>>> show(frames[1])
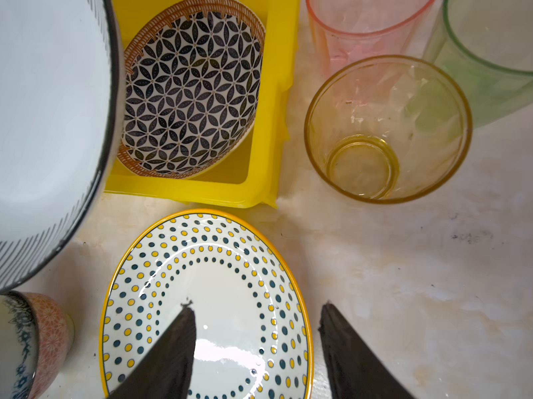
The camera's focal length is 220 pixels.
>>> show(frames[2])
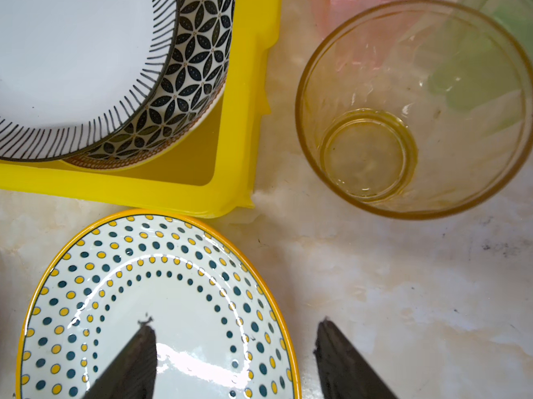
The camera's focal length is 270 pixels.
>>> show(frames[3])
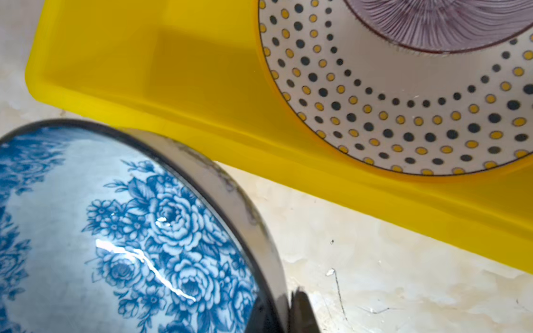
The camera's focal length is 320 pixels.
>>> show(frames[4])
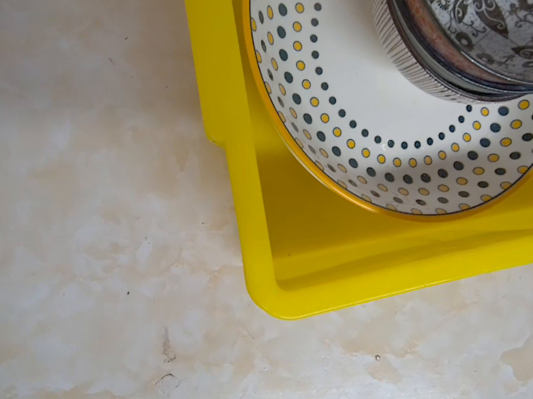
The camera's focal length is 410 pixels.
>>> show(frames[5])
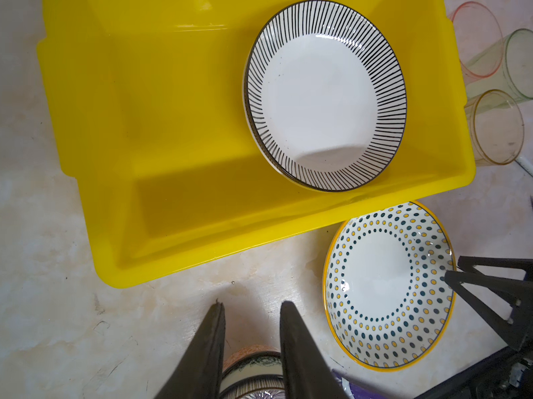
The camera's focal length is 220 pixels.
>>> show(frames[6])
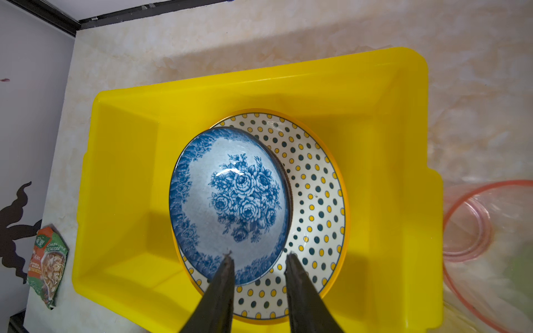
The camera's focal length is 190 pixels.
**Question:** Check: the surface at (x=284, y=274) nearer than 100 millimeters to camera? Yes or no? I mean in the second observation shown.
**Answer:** No.

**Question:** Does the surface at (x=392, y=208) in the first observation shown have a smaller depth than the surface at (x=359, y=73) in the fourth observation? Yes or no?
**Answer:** Yes.

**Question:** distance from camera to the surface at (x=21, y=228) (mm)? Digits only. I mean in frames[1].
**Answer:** 130

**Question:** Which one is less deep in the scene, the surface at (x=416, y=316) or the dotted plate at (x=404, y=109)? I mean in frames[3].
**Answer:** dotted plate at (x=404, y=109)

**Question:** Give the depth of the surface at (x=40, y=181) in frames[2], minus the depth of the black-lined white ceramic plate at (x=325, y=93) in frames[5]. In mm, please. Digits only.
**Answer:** -158

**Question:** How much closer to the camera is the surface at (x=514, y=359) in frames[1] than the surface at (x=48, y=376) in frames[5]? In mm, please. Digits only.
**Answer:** 45

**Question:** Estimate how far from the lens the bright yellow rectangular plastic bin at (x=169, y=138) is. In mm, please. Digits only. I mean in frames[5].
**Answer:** 245

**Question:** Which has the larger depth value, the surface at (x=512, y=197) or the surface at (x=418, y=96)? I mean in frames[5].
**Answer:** surface at (x=512, y=197)

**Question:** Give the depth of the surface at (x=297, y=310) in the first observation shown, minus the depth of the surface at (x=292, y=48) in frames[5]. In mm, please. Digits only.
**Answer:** -84

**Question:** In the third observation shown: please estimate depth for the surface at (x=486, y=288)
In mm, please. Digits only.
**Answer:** 220

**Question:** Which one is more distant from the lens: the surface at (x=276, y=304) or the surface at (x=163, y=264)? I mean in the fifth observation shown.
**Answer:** surface at (x=276, y=304)

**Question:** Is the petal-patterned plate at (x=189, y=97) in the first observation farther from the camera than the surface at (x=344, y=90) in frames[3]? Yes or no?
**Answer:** Yes.

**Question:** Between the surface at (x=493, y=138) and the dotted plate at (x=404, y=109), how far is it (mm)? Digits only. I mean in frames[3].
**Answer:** 50

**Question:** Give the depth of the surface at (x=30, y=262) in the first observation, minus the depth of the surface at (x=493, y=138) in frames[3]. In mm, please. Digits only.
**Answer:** -58

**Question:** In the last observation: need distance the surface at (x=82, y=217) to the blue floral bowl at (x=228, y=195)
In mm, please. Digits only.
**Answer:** 207

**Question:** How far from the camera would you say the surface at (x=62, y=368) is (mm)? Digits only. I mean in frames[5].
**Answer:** 218

